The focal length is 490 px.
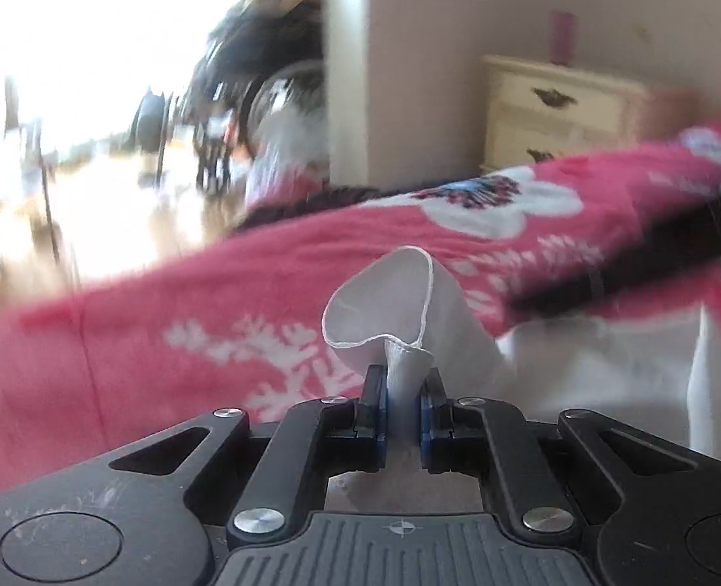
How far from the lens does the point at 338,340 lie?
0.159m

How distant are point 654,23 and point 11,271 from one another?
2297 mm

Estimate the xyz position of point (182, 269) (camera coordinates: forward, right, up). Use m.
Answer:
(0.379, -0.144, 0.017)

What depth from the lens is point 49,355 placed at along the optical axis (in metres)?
0.288

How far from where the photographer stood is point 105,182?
83.07 inches

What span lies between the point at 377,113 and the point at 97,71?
6.163 feet

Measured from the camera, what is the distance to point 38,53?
201.4 cm

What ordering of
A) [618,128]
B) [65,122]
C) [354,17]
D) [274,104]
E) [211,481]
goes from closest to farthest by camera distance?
[211,481], [618,128], [354,17], [274,104], [65,122]

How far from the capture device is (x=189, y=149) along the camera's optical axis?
183.8cm

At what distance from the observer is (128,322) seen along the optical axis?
12.62 inches

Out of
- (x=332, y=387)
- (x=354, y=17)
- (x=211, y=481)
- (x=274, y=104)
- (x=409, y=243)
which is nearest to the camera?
(x=211, y=481)

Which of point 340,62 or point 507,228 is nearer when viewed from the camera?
point 507,228

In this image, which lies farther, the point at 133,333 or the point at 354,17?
the point at 354,17

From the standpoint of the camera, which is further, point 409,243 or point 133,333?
point 409,243

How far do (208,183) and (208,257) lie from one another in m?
1.557

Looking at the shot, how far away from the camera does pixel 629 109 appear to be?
998 millimetres

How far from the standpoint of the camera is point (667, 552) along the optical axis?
0.163 feet

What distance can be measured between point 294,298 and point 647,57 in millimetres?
1495

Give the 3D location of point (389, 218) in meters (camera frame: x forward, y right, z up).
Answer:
(0.448, 0.026, 0.068)

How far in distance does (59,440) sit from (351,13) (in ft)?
4.664

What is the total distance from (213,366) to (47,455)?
11.7cm

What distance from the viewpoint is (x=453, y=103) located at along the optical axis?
1.459 meters

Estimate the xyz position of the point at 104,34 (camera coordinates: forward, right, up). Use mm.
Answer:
(2182, -1462, 1392)
